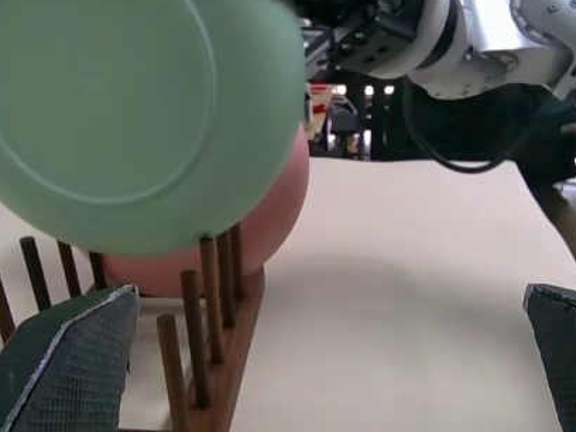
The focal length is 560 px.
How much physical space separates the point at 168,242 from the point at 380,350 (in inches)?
5.86

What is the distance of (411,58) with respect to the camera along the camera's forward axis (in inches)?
12.30

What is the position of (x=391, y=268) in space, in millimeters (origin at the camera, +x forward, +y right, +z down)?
(444, 83, 43)

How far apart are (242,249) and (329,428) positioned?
141mm

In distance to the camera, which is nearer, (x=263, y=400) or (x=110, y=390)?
(x=110, y=390)

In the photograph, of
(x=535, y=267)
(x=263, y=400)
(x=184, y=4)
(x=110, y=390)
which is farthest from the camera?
(x=535, y=267)

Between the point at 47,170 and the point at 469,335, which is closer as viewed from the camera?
the point at 47,170

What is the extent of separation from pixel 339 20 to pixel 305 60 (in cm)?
3.3

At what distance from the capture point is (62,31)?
25.1 centimetres

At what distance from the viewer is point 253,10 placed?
250 mm

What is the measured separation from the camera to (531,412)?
29.2 centimetres

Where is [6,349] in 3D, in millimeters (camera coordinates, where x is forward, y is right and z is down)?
(71, -37, 18)

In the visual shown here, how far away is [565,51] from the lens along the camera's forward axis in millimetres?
327

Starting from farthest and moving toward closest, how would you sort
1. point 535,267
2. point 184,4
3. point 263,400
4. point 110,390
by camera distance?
point 535,267 > point 263,400 > point 184,4 > point 110,390

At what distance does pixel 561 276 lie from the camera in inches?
16.71

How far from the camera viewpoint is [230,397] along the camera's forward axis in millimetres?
296

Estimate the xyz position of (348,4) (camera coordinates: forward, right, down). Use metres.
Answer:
(0.283, 0.030, -0.105)

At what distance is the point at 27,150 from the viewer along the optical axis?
0.273 metres

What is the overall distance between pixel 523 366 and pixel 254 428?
16.6cm

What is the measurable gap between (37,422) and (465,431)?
26.5 centimetres

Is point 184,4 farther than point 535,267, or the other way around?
point 535,267

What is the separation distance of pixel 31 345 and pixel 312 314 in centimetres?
32.2

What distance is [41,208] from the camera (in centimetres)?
28.7
